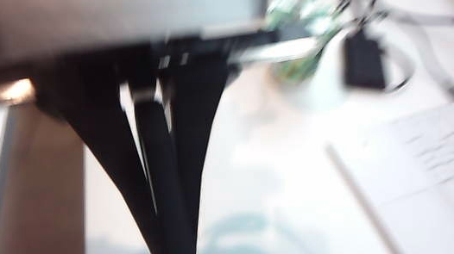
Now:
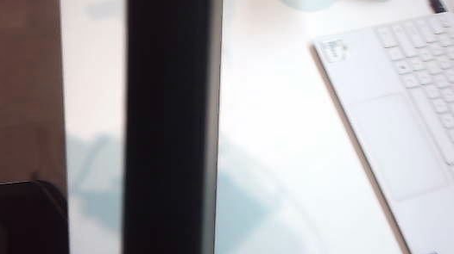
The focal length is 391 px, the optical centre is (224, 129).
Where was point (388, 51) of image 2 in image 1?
[411, 145]
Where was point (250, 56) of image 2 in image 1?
[266, 165]
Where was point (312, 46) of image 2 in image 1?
[329, 147]
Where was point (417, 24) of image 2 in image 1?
[438, 113]
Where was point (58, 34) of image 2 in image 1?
hidden
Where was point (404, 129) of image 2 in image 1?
[442, 229]
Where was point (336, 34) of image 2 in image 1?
[351, 133]
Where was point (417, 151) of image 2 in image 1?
out of view
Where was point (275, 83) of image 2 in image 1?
[294, 190]
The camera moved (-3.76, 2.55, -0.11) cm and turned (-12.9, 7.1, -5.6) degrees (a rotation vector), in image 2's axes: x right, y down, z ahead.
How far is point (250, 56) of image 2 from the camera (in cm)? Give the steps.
Match in image 1: (266, 165)
Lens distortion: small
Without the rotation = (266, 165) rotated by (12.9, -7.1, 5.6) degrees = (218, 78)
Parallax in x = 218 - 250 = -32 px
Pixels from centre = 218 - 224 = -6 px
Depth = (focal length · move right - pixels from centre · move ahead) / parallax = (391 · (-3.76) - (-6) · (-0.11)) / (-32) = (-1470.16 - 0.66) / (-32) = -1470.82 / (-32) = 46.0 cm
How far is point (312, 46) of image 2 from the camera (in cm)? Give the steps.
Match in image 1: (329, 147)
Lens distortion: small
Without the rotation = (329, 147) rotated by (12.9, -7.1, 5.6) degrees = (281, 67)
Parallax in x = 281 - 312 = -31 px
Pixels from centre = 281 - 224 = 57 px
Depth = (focal length · move right - pixels from centre · move ahead) / parallax = (391 · (-3.76) - 57 · (-0.11)) / (-31) = (-1470.16 - (-6.27)) / (-31) = -1463.89 / (-31) = 47.2 cm
